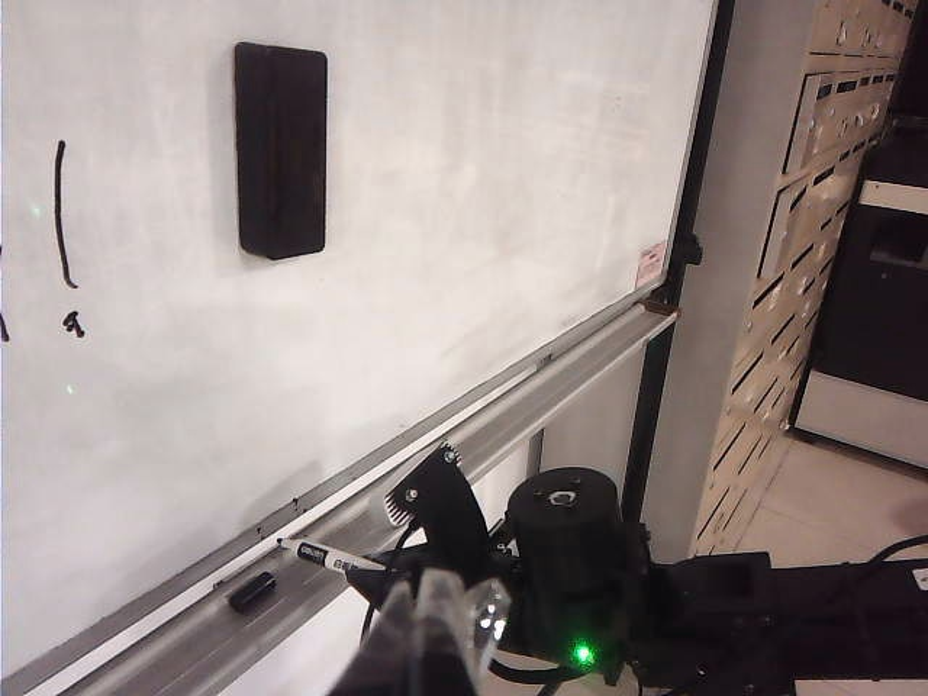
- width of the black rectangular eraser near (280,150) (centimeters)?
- 5 cm
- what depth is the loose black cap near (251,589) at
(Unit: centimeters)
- 49 cm
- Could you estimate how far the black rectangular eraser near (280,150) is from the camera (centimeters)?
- 40 cm
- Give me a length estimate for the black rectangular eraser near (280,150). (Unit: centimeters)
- 12 cm
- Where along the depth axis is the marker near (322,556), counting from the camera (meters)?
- 0.51 m
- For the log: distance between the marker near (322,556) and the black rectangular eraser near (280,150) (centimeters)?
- 30 cm
